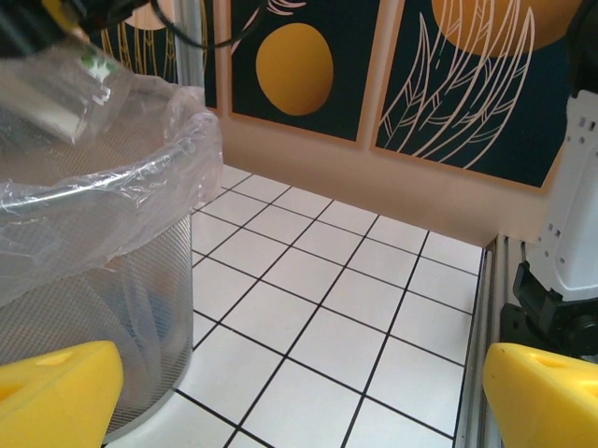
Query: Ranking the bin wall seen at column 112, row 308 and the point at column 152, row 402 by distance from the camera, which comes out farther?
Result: My answer is the point at column 152, row 402.
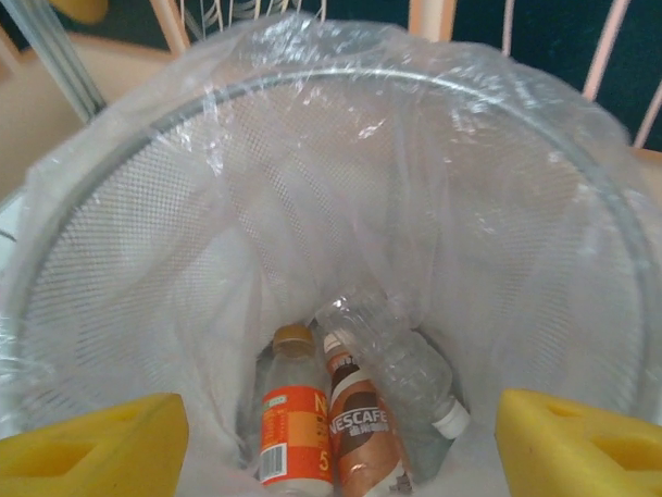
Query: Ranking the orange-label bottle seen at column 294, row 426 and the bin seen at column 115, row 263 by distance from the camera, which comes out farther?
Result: My answer is the orange-label bottle.
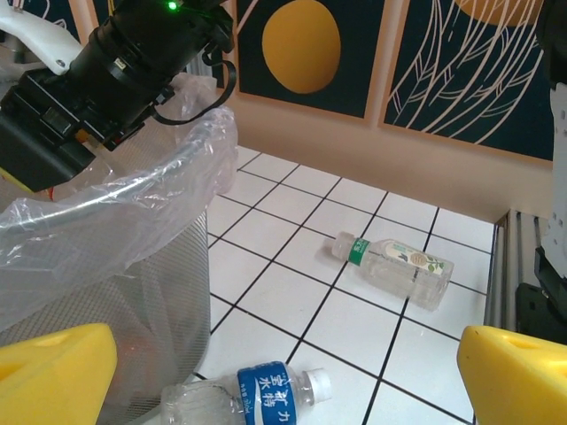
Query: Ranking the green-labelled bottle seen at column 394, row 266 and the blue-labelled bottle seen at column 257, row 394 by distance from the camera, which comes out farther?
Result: My answer is the green-labelled bottle.
